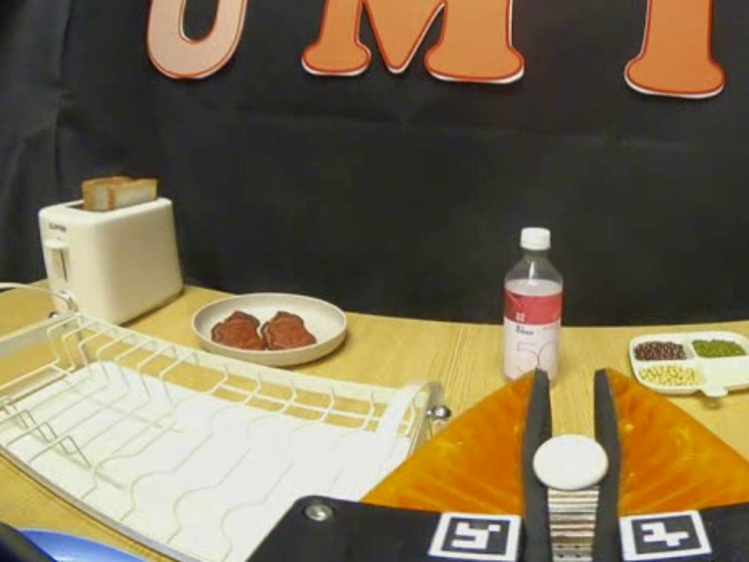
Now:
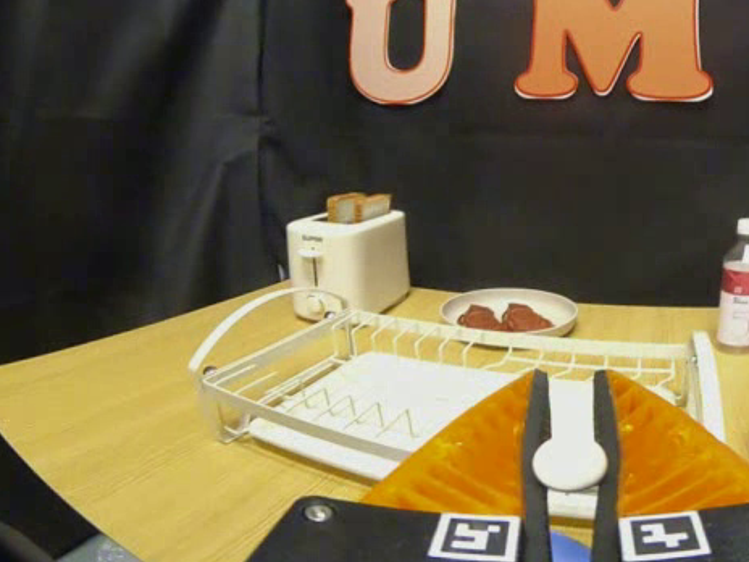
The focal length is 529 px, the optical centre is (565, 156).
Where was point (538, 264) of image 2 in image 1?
[320, 265]
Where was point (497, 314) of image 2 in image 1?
[261, 323]
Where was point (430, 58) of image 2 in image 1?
[221, 27]
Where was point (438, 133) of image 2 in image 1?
[225, 112]
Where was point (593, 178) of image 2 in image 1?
[378, 169]
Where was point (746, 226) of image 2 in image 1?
[532, 239]
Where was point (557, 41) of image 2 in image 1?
[352, 9]
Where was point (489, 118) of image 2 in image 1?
[277, 96]
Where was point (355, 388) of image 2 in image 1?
[76, 400]
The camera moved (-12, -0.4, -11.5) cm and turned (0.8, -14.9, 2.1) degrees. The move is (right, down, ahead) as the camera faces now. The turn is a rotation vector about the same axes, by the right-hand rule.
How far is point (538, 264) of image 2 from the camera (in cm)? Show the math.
Same point in image 1: (320, 265)
Lens distortion: too large to triangulate
Estimated depth: about 92.3 cm
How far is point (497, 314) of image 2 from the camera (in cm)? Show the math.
Same point in image 1: (261, 323)
Lens distortion: too large to triangulate
Estimated depth: about 75.3 cm
